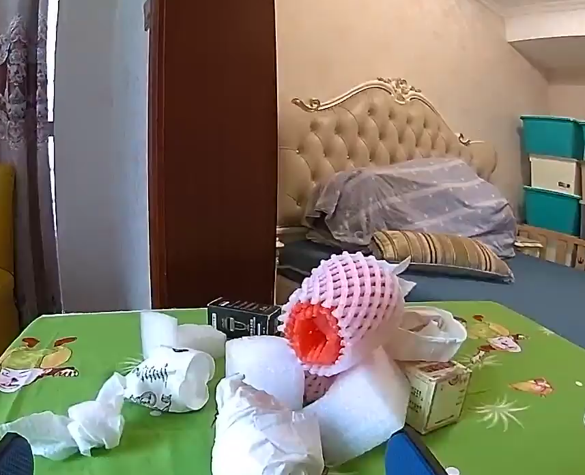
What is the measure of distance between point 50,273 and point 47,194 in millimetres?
349

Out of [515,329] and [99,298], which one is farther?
[99,298]

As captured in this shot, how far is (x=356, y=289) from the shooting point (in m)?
0.28

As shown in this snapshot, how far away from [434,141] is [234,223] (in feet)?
7.34

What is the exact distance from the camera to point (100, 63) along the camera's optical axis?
144.3 centimetres

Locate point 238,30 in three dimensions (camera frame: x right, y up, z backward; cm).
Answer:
(-9.8, 47.1, -86.5)

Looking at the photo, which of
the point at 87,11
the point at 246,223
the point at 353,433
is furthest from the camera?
the point at 87,11

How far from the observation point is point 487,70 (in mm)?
3233

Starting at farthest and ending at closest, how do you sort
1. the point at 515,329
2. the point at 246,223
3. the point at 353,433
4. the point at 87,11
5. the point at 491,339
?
the point at 87,11
the point at 246,223
the point at 515,329
the point at 491,339
the point at 353,433

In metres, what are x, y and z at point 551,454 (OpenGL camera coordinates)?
(0.242, -0.171, -0.285)

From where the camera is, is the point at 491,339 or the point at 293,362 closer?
the point at 293,362

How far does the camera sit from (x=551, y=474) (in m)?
0.26

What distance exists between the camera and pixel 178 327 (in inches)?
15.61

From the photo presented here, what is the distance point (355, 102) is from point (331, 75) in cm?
22.4

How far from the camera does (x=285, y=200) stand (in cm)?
222.1

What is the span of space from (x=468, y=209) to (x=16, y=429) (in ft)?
7.36

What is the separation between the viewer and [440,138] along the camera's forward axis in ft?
9.13

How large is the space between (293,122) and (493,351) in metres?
1.88

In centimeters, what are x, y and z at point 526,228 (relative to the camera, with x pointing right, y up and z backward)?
(214.1, 18.0, -342.6)

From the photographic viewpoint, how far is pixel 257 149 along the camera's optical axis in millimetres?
918

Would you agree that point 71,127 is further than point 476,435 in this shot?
Yes

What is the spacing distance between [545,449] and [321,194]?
177.7 centimetres

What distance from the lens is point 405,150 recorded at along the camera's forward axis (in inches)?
102.46
